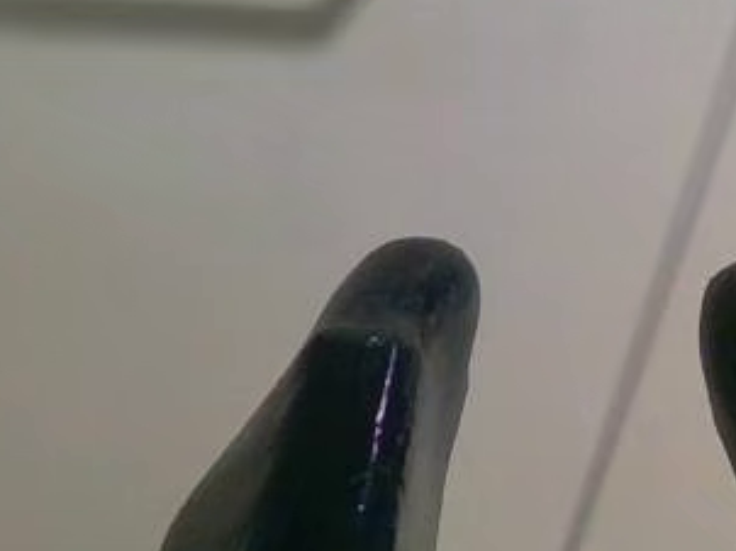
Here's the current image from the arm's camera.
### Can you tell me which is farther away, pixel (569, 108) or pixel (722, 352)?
Pixel (569, 108)

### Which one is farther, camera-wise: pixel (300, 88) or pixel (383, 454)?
Pixel (300, 88)

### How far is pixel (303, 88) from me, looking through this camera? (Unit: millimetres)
503 millimeters

